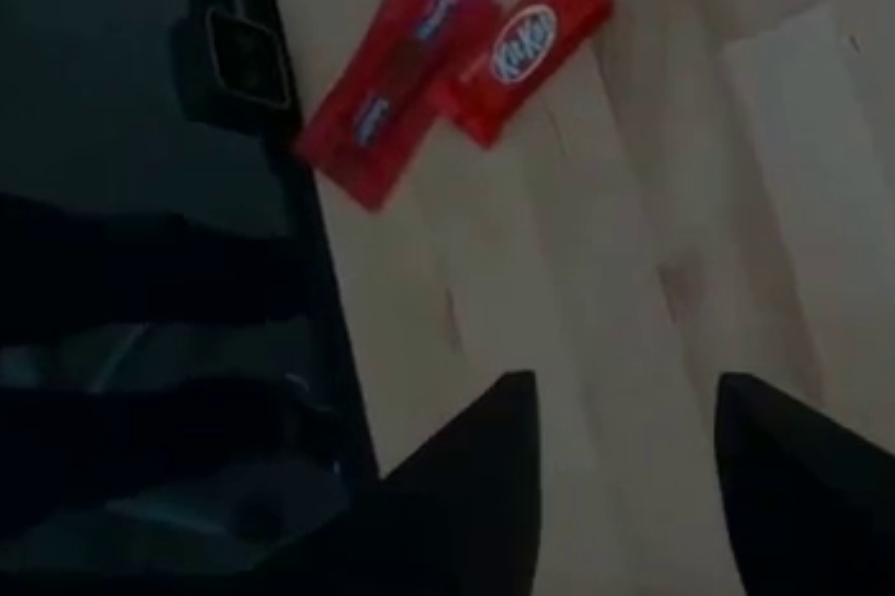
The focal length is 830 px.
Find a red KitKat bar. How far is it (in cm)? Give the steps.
Position in the image: (485, 87)
Edges: (504, 19), (557, 67)
Size in pixels = √((557 - 504)² + (67 - 19)²) = 72 px
True size ≈ 3.1 cm
Depth = focal length · true size / size in pixels = 830 · 3.1 / 72 = 35.7 cm
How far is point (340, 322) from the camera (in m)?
0.386
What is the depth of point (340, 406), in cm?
38.3
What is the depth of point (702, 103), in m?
0.332
